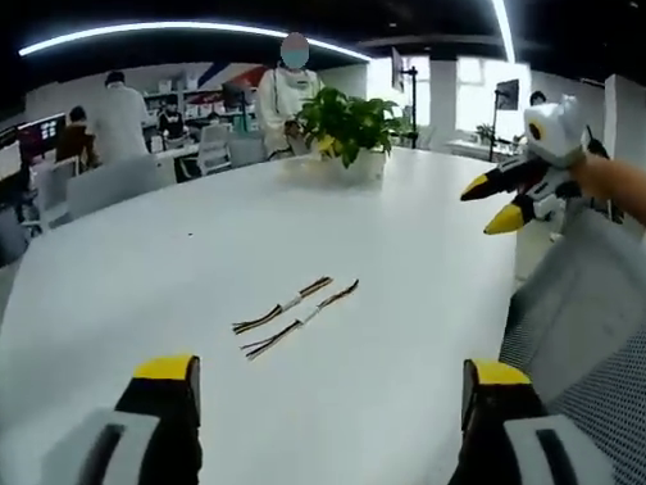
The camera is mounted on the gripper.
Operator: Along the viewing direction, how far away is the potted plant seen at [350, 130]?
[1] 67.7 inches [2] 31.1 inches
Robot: [2] 31.1 inches
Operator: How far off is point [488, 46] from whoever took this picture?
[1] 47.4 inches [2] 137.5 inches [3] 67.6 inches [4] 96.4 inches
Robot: [2] 137.5 inches
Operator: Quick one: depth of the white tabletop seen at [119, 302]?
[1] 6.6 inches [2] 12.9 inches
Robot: [2] 12.9 inches
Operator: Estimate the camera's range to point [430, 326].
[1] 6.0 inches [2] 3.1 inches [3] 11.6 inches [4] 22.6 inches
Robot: [3] 11.6 inches
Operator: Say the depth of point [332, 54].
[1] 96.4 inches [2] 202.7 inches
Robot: [2] 202.7 inches
